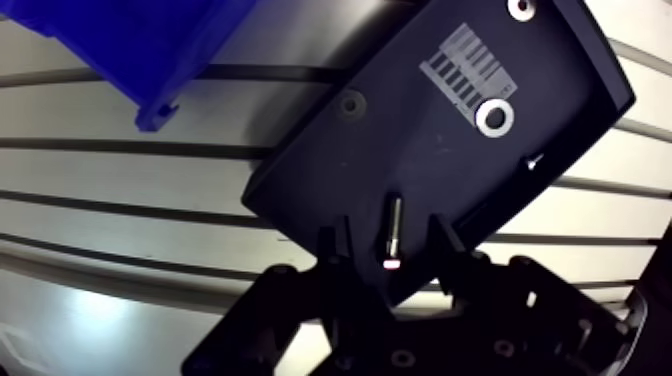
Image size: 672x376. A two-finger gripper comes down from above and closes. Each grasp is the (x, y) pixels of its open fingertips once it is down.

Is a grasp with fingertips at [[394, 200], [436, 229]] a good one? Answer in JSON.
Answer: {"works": false, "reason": "slips"}

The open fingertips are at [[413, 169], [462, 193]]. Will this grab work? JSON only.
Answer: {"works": false, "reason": "misses"}

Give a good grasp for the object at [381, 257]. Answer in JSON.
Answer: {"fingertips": [[368, 226], [418, 233]]}

